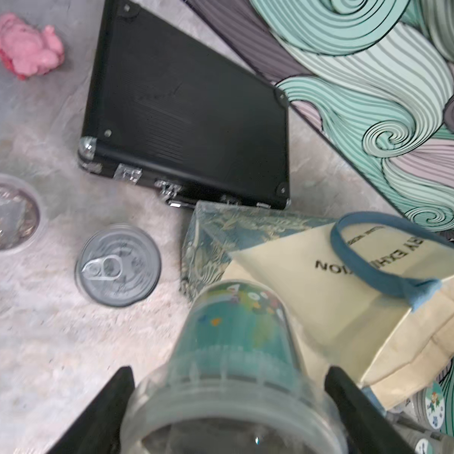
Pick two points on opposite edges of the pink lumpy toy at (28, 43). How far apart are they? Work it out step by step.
Actual size ~ 5.3 cm
Edges: (7, 69), (40, 29)
Size in pixels = sqrt((40 - 7)**2 + (69 - 29)**2) = 52 px
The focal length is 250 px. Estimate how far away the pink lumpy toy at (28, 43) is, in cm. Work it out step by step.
Distance from the camera = focal length * actual size / size in pixels = 250 * 5.3 / 52 = 25.5 cm
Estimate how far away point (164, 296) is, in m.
0.334
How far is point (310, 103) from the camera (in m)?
0.574
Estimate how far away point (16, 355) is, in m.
0.248
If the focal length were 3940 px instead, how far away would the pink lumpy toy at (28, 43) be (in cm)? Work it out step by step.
Distance from the camera = focal length * actual size / size in pixels = 3940 * 5.3 / 52 = 401.6 cm
